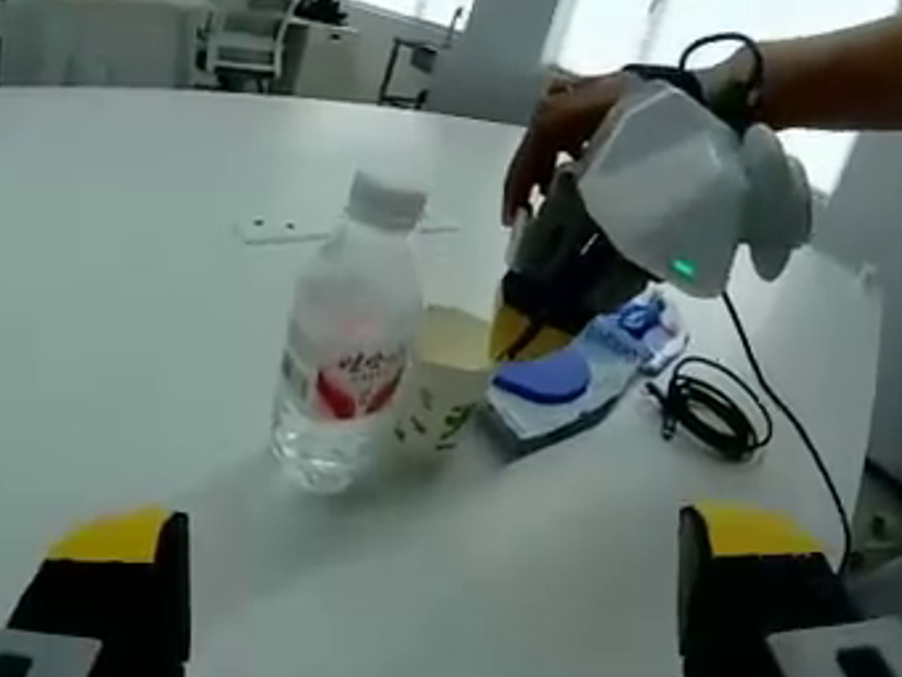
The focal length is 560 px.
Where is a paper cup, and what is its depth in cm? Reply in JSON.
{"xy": [447, 383], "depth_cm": 29.9}
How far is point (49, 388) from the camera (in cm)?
27.6
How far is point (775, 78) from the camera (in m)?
0.262
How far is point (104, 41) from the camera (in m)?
0.908
